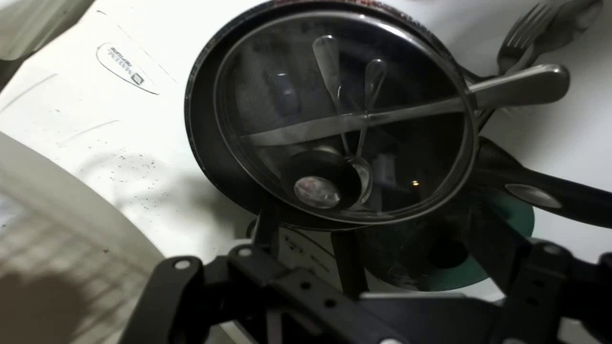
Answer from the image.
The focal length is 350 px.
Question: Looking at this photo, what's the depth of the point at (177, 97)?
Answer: Roughly 36 centimeters from the viewpoint.

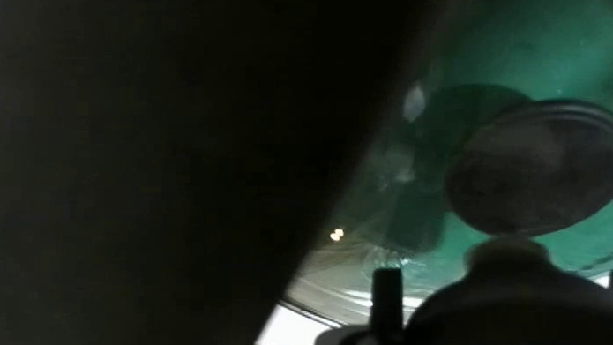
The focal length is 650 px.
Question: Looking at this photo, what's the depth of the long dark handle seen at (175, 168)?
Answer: Roughly 5 centimeters from the viewpoint.

